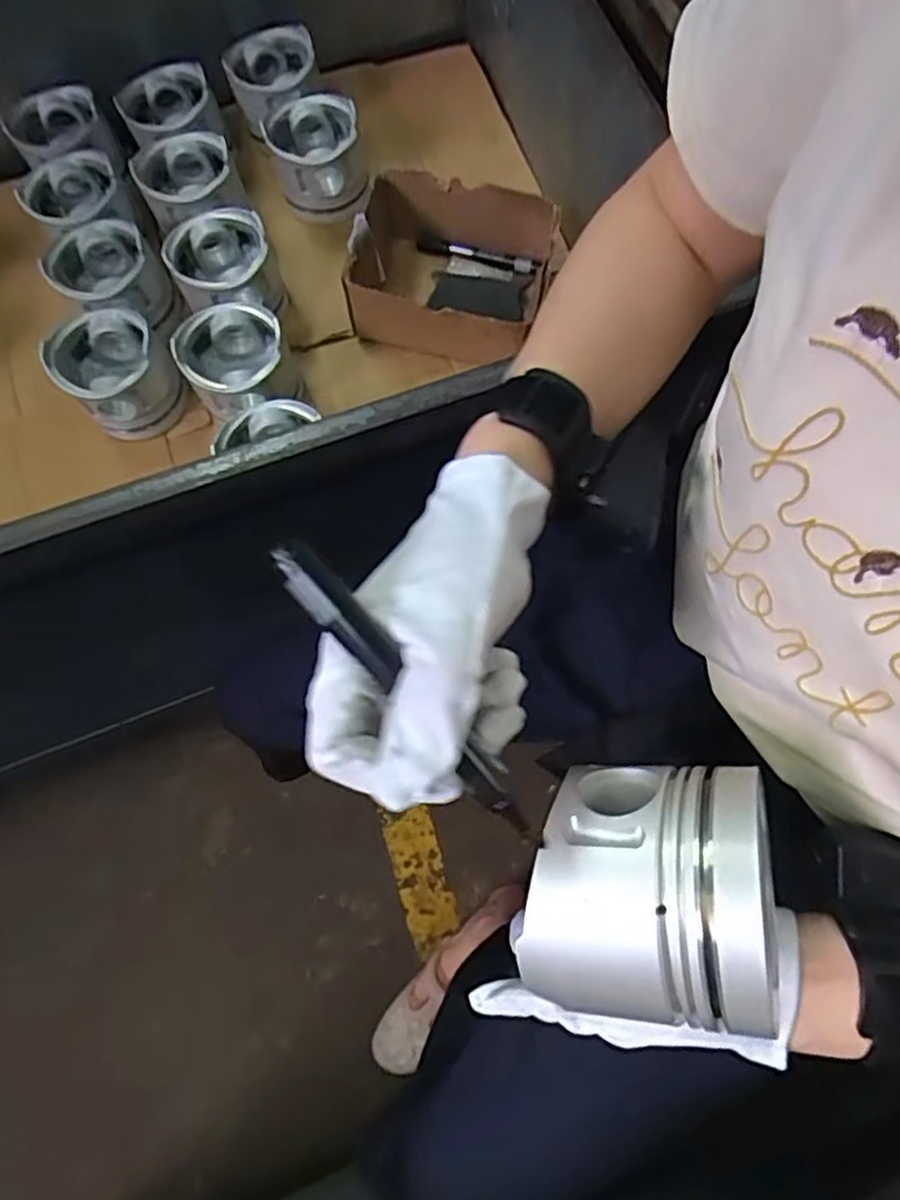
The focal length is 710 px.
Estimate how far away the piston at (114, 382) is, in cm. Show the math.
Opposite edges: (68, 321), (174, 426)
Actual size ~ 15.4 cm
Size in pixels = sqrt((174 - 68)**2 + (426 - 321)**2) = 149 px
Depth = focal length * actual size / size in pixels = 710 * 15.4 / 149 = 73.4 cm
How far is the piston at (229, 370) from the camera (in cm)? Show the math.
Opposite edges: (185, 378), (287, 340)
Actual size ~ 11.3 cm
Size in pixels = sqrt((287 - 185)**2 + (378 - 340)**2) = 109 px
Depth = focal length * actual size / size in pixels = 710 * 11.3 / 109 = 73.6 cm
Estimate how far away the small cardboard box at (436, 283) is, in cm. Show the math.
Opposite edges: (347, 243), (546, 292)
Actual size ~ 21.9 cm
Size in pixels = sqrt((546 - 347)**2 + (292 - 243)**2) = 205 px
Depth = focal length * actual size / size in pixels = 710 * 21.9 / 205 = 75.8 cm
